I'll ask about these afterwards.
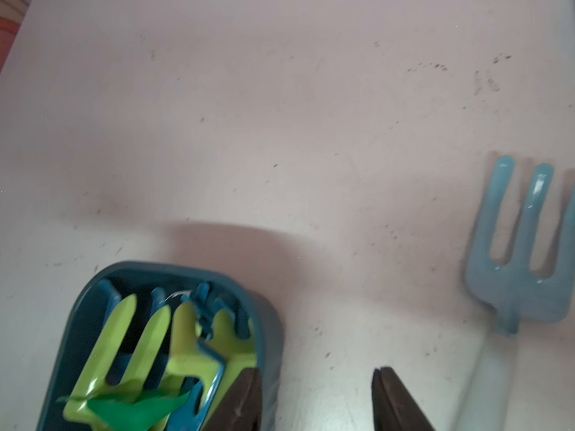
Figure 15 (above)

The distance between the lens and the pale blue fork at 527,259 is 7.4in.
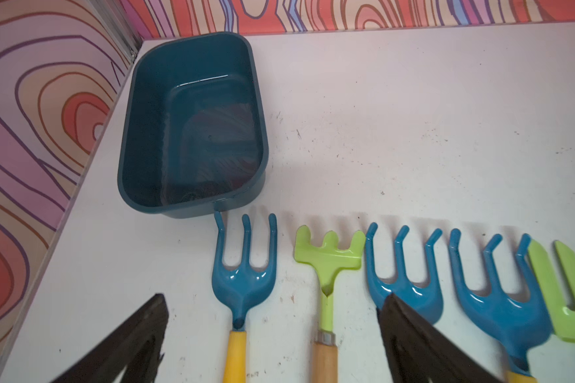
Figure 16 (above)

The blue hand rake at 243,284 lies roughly 6.2in from the fingertips.
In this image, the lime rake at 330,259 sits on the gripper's right.
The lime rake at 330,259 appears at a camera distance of 9.6in.
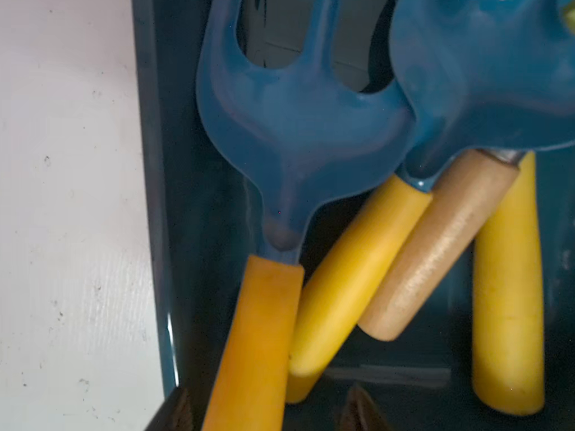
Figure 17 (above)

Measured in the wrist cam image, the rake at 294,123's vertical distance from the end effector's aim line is 2.2in up.
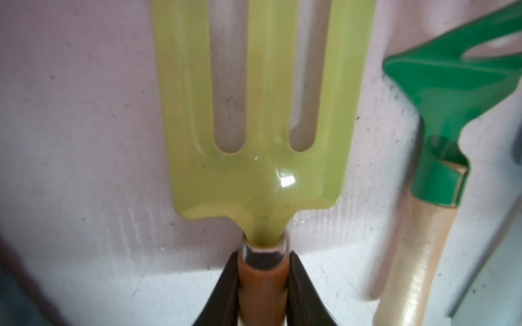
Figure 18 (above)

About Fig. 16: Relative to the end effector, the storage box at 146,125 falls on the left.
